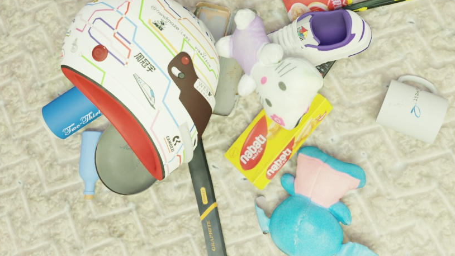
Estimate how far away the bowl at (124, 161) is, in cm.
99.6
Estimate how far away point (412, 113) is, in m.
0.858
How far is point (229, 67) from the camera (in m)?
0.969
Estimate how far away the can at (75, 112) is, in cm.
103.5
